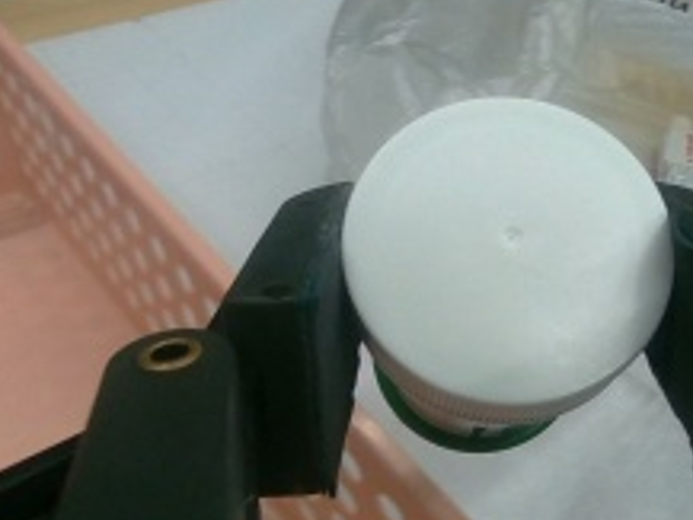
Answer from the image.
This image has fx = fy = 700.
The range from the camera to pixel column 675, row 94 is 16.0 in.
The distance from pixel column 678, row 68 to pixel column 675, row 94 is 1.3 in.
Pixel column 161, row 71 is at a depth of 15.9 in.
